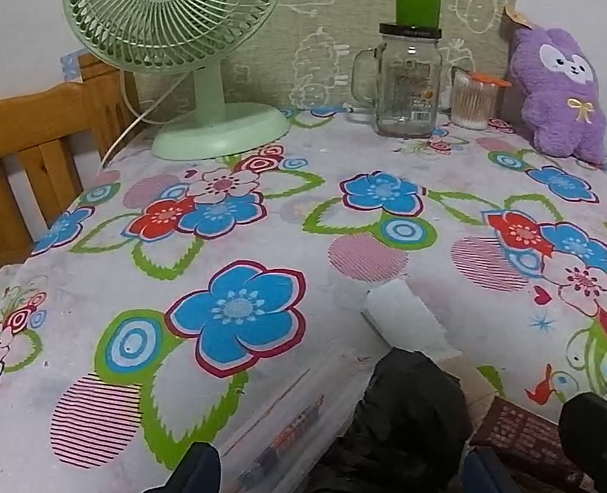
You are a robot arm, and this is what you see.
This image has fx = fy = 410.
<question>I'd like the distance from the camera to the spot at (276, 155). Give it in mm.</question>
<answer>Close to 436 mm.</answer>
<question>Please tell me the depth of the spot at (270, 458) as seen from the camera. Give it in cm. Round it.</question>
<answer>Roughly 14 cm.</answer>
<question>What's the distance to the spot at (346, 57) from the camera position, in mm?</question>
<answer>About 557 mm.</answer>
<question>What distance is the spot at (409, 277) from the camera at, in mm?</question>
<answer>That's 257 mm.</answer>
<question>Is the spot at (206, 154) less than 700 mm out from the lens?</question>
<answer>Yes.</answer>
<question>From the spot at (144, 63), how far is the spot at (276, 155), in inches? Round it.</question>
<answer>About 7 in, straight-line.</answer>
